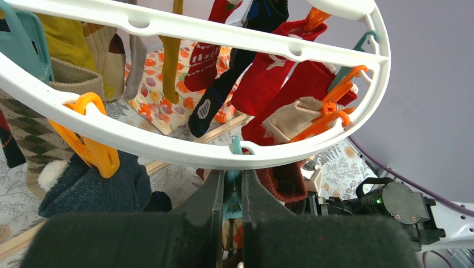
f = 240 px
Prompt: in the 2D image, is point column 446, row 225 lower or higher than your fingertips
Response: lower

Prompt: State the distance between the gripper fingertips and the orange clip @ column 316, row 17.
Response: 18.7 centimeters

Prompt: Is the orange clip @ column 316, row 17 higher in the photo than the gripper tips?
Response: yes

